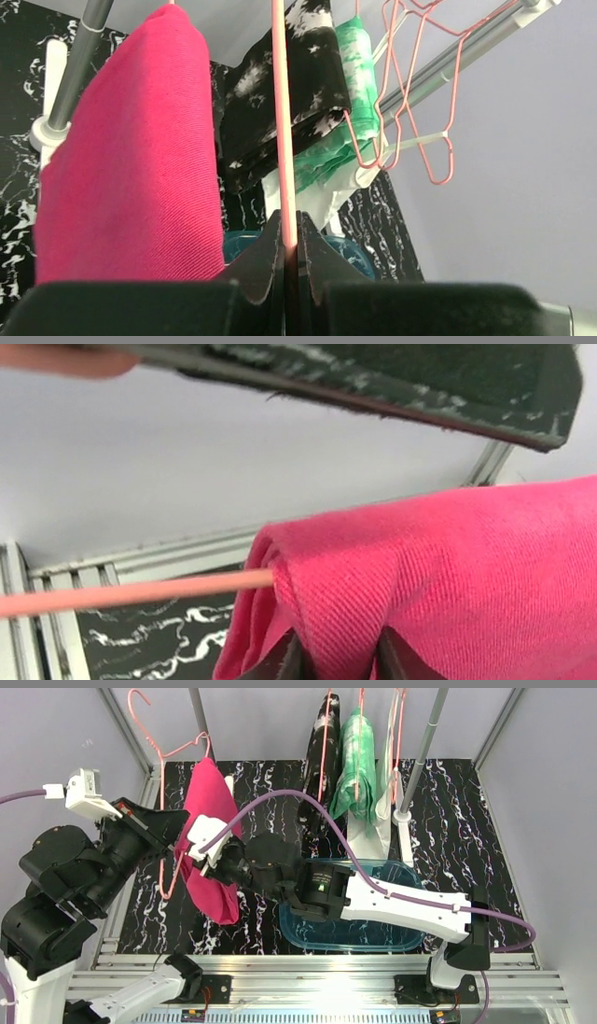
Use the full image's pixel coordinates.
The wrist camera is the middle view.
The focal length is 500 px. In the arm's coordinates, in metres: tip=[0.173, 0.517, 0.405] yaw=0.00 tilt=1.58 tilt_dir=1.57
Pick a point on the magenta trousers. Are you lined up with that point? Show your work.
Magenta trousers: at (507, 568)
Where the gripper would land if lowered straight down: (341, 638)
Offset right in the image ≈ 0.047 m
Offset up in the image ≈ 0.017 m
Image right, in the arm's axes = (cos(yaw), sin(yaw)) = (cos(0.00), sin(0.00)) = (1.000, 0.000)
Image up, in the arm's axes = (-sin(yaw), cos(yaw)) = (0.000, 1.000)
Move = offset right × image right + offset up × image up = 0.047 × (1.000, 0.000) + 0.017 × (0.000, 1.000) = (0.047, 0.017) m
Goal = tip + move = (0.173, 0.517) + (0.047, 0.017) = (0.220, 0.534) m
Length of the move = √(0.047² + 0.017²) = 0.050 m
Lined up (within 0.02 m)? 0.050 ≥ 0.02, so no
